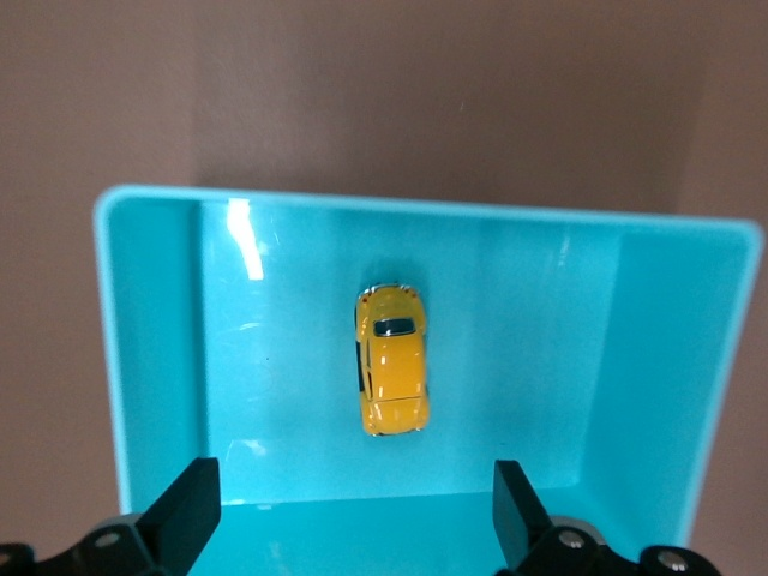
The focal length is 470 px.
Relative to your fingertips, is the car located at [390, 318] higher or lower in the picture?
higher
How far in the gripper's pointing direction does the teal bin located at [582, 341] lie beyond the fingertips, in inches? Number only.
7.4
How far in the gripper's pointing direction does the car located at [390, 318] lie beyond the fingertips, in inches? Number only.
4.8
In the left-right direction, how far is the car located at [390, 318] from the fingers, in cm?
right 1.2
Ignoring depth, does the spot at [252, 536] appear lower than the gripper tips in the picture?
yes
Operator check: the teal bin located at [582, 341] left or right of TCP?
right
